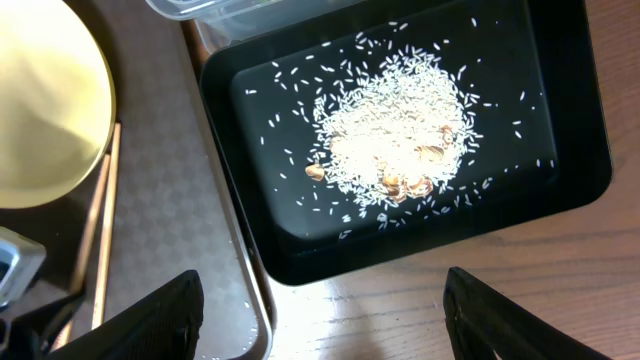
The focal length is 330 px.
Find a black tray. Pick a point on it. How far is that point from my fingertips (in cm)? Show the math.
Where the fingertips would meet: pixel (316, 297), depth ≈ 9.5 cm
Black tray: pixel (527, 40), depth ≈ 26.0 cm
Ahead = object depth − fingertip depth = 26.0 − 9.5 = 16.5 cm
Right of the fingertips ≈ 17.1 cm
Down from the fingertips ≈ -14.7 cm
Total distance = √(ahead² + right² + down²) = √(16.5² + 17.1² + (-14.7)²) = 27.9 cm
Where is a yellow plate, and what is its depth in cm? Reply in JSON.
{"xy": [56, 84], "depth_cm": 26.9}
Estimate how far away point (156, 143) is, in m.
0.278
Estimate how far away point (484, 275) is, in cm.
29.7
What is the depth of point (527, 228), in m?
0.288
